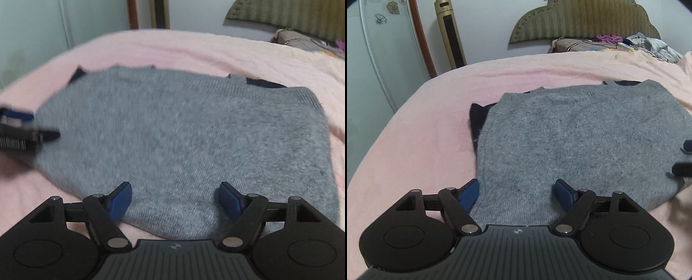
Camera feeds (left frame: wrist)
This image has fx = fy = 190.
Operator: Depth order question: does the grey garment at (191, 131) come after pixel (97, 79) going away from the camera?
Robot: No
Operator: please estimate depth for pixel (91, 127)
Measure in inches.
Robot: 9.0 in
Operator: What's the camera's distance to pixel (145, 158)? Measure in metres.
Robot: 0.180 m
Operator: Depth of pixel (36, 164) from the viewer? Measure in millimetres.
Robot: 186 mm
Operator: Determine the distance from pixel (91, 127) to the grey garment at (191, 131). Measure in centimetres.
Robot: 12.5 cm
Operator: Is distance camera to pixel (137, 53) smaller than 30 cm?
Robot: No
